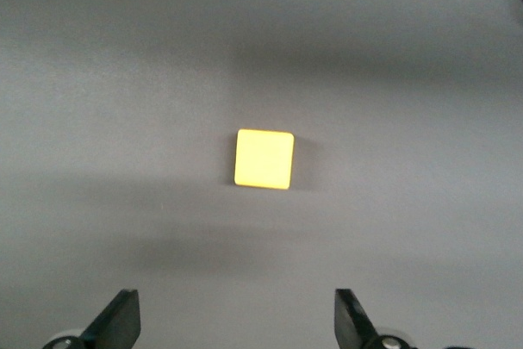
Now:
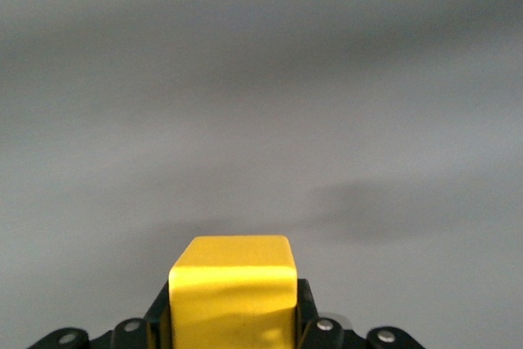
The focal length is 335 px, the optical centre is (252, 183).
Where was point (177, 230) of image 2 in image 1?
[46, 156]
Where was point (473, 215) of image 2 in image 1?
[281, 216]
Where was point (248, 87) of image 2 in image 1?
[136, 59]
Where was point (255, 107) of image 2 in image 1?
[137, 77]
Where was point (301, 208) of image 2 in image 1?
[151, 169]
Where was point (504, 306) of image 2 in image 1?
[290, 299]
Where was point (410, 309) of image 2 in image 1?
[218, 282]
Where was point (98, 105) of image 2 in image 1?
[12, 32]
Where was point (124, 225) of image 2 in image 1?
[2, 138]
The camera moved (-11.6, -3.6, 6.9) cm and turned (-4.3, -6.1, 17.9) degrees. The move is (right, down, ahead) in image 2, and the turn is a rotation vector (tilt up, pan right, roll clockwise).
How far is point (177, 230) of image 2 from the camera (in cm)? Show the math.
In image 1: (46, 156)
Lens distortion: small
With the camera's turn undone = (46, 156) rotated by (4.3, 6.1, -17.9) degrees = (89, 189)
Parallax in x = 89 − 177 = -88 px
Pixels from centre = 89 − 252 = -163 px
Depth = (focal length × move right − pixels from centre × move ahead) / parallax = (335 × (-11.6) − (-163) × 6.9) / (-88) = (-3886 − (-1124.7)) / (-88) = -2761.3 / (-88) = 31.4 cm
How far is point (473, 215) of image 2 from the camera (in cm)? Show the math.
In image 1: (281, 216)
Lens distortion: small
With the camera's turn undone = (281, 216) rotated by (4.3, 6.1, -17.9) degrees = (322, 175)
Parallax in x = 322 − 473 = -151 px
Pixels from centre = 322 − 252 = 70 px
Depth = (focal length × move right − pixels from centre × move ahead) / parallax = (335 × (-11.6) − 70 × 6.9) / (-151) = (-3886 − 483) / (-151) = -4369 / (-151) = 28.9 cm
